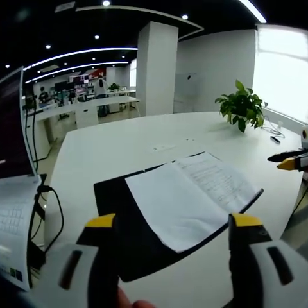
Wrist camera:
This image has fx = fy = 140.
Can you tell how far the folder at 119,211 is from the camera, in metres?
0.326

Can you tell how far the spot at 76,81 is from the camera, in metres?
3.757

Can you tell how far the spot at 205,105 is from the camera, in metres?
2.924

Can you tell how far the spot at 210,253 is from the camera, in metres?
0.212

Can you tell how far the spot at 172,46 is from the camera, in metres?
2.320

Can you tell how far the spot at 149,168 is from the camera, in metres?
0.492

